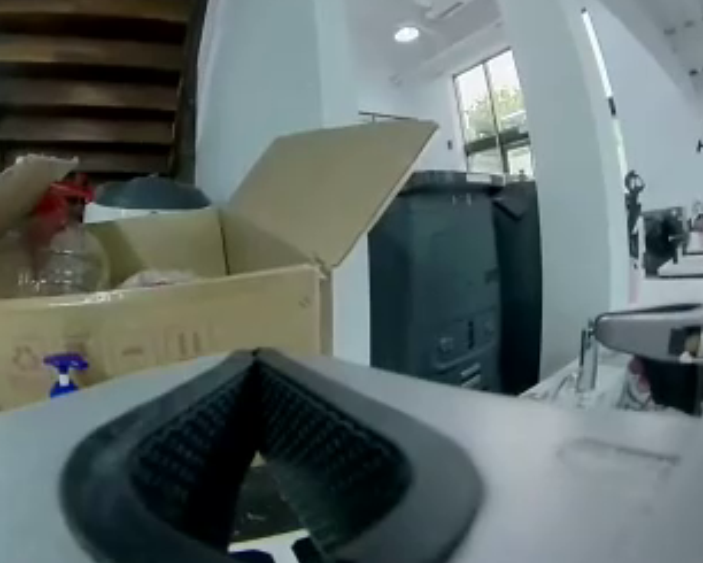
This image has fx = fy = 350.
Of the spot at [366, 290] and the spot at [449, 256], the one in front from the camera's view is the spot at [366, 290].
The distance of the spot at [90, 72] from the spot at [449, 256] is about 196.7 cm.
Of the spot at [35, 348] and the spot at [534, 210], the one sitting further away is the spot at [534, 210].
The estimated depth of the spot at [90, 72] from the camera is 127.7 cm.
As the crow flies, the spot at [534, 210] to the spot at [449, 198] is 56.8 cm.
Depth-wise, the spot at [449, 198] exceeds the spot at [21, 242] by 54.6 cm.
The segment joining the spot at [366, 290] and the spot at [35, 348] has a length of 62.9 cm.
